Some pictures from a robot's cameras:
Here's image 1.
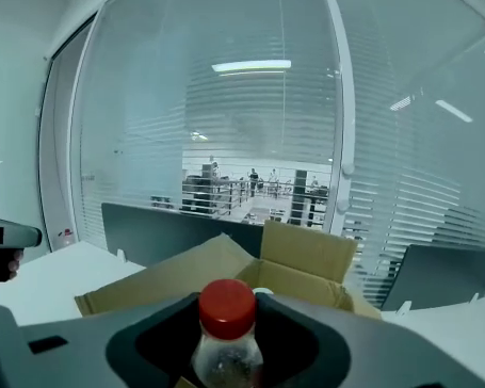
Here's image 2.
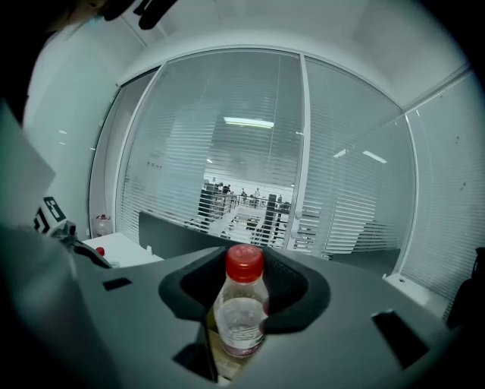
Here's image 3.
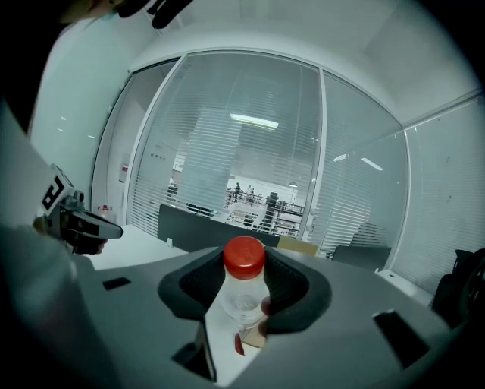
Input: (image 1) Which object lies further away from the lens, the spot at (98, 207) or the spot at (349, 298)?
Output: the spot at (98, 207)
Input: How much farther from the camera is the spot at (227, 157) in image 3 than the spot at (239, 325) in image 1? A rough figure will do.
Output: 0.58 meters
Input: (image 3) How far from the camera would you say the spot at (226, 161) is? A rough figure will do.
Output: 0.65 meters
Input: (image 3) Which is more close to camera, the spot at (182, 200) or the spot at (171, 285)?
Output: the spot at (171, 285)
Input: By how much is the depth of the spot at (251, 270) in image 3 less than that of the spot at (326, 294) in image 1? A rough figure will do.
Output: 0.17 meters
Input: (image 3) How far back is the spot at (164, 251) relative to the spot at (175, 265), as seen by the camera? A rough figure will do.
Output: 0.46 meters
